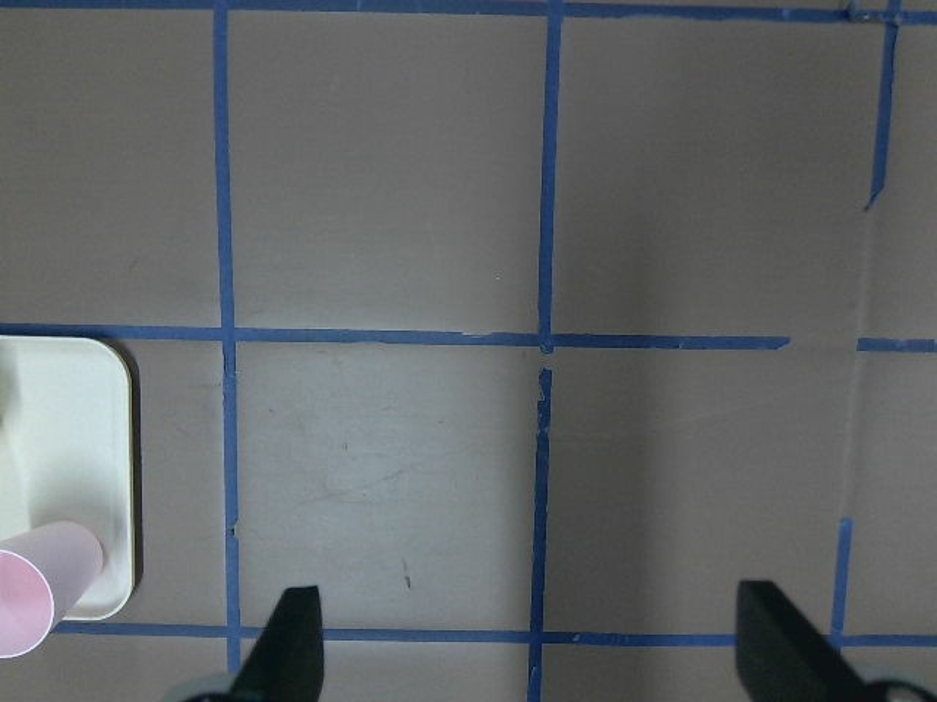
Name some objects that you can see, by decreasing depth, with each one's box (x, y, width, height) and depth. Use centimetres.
- white tray: [0, 336, 136, 284], 52.3 cm
- pink cup: [0, 521, 104, 137], 45.5 cm

